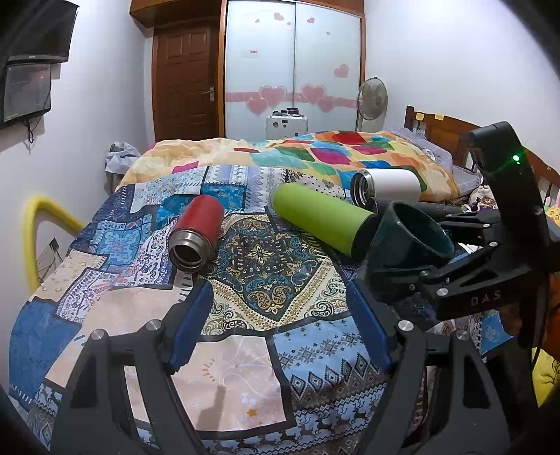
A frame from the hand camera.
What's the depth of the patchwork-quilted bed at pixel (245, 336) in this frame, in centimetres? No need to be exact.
The depth is 17 cm.
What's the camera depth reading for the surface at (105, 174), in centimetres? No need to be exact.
The camera is 128 cm from the surface at (105, 174).
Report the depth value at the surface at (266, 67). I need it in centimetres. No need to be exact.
171 cm or so.
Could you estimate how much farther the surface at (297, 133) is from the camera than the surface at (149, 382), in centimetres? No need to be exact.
172 cm more distance.
